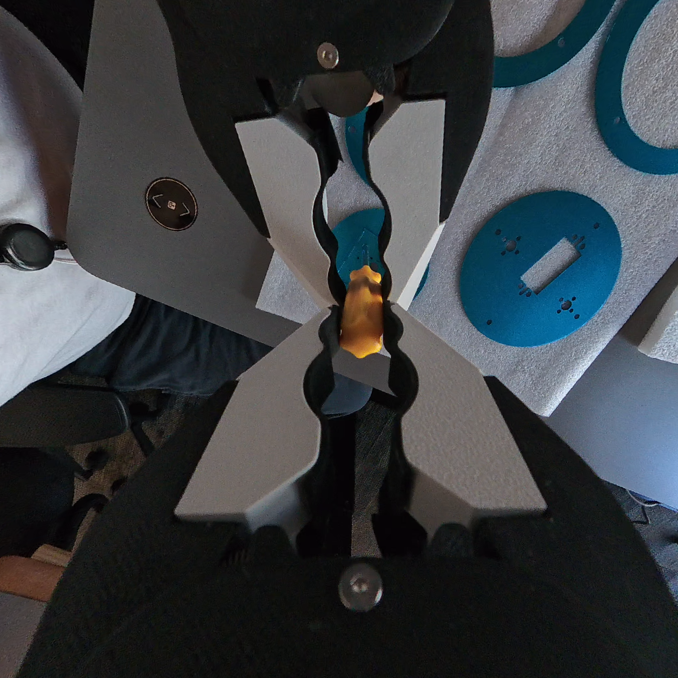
nearer the camera? the point at 221,472 or the point at 337,628
Answer in a sentence. Answer: The nearer one is the point at 337,628.
Is the point at 174,376 at less than 300mm from the camera? Yes or no? Answer: No.
What depth would a depth sensor at the camera report for the point at 26,400 in millimeters? Answer in a sentence. Answer: It's 460mm away.
Relative to the camera, is the point at 653,21 farther off than the point at 197,381? Yes or no? Answer: No.
distance camera the point at 271,463
Use millimeters. Tell me briefly. Answer: Approximately 74mm.
